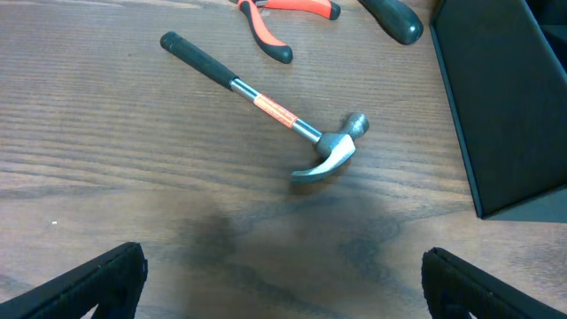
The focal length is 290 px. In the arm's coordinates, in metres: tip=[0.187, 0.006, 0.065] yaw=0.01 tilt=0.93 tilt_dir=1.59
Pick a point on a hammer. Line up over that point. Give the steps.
Hammer: at (265, 101)
Going straight down, the gripper lands at: (285, 281)
Error right in the image ~ -0.016 m
Error up in the image ~ 0.118 m
Image right, in the arm's axes = (cos(yaw), sin(yaw)) = (cos(0.01), sin(0.01)) = (1.000, 0.010)
Image up, in the arm's axes = (-sin(yaw), cos(yaw)) = (-0.010, 1.000)
Move = error right * image right + error up * image up = -0.016 * (1.000, 0.010) + 0.118 * (-0.010, 1.000) = (-0.017, 0.118) m
New position = tip + move = (0.187, 0.006) + (-0.017, 0.118) = (0.170, 0.124) m
Distance to move = sqrt((-0.017)**2 + 0.118**2) = 0.119 m
Lined up before moving (within 0.02 m)? 0.119 >= 0.02, so no
